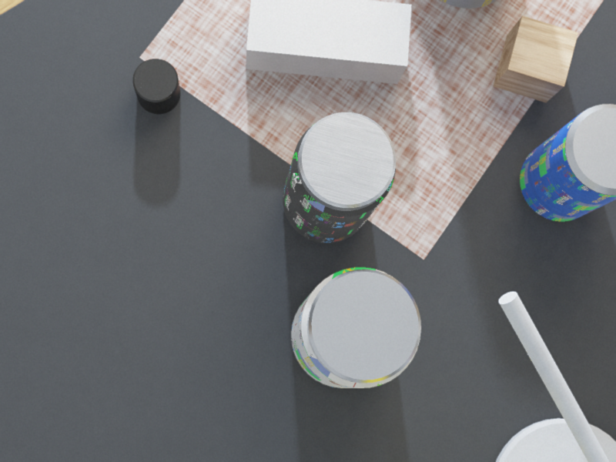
Say whether the cylinder at (156,85) sits closer to the lens than the jar at (338,176) does.
Answer:
no
Next: depth of pixel (500,235) minus depth of the can at (574,167). Measure in inches.
Answer:
4.4 inches
distance camera pixel (552,125)
Measure in inches.
Answer:
33.0 inches
Identify whichever of pixel (318,142) and pixel (319,15) lies farther from the camera.
Answer:
pixel (319,15)
Give the depth of pixel (222,273) relative to the camera. Measure in inches.
Answer:
31.4 inches
Estimate depth: pixel (461,132). Measure in inches.
Answer:
32.7 inches
Find the depth of pixel (364,31). Measure in inches.
Answer:
31.0 inches
